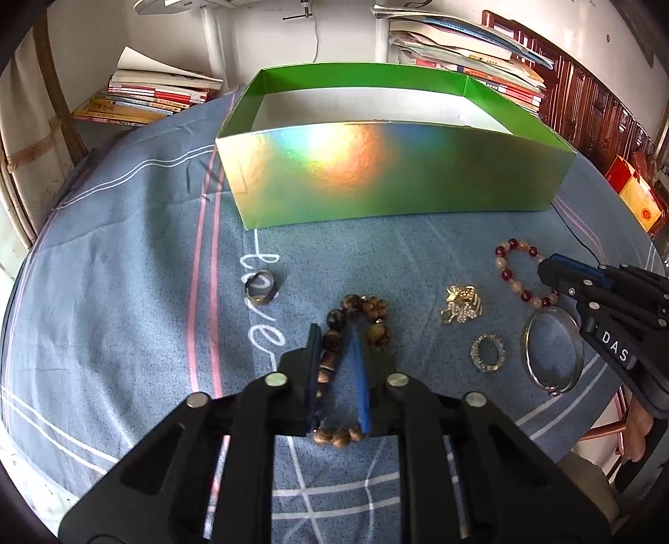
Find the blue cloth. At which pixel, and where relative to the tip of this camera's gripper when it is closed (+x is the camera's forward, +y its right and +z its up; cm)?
(126, 260), offset (3.1, -17.2, 3.9)

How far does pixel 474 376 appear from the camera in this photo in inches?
4.46

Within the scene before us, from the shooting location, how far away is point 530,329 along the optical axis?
0.12 m

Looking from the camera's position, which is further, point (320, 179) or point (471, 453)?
point (320, 179)

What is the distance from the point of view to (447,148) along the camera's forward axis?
0.13 m

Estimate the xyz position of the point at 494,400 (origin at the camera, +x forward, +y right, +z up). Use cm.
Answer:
(10.4, 8.6, -7.2)

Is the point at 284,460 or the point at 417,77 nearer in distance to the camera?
the point at 284,460

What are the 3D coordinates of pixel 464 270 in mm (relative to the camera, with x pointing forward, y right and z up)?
(152, 85, -3)

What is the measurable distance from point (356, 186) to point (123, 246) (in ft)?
0.67

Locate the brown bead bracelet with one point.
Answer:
[349,331]

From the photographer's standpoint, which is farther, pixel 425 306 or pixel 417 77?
pixel 417 77

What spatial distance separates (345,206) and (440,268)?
0.240 ft

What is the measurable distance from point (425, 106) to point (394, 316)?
11.74 inches

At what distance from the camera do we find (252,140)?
0.384 feet

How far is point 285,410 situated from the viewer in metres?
0.07

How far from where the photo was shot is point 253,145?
0.394ft

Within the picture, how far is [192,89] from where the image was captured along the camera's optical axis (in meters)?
0.33

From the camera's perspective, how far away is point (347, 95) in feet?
0.88

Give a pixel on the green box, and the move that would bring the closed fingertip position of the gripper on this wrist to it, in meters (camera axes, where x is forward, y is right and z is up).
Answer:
(397, 176), offset (0.018, 0.040, 0.090)

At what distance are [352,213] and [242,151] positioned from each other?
0.274ft
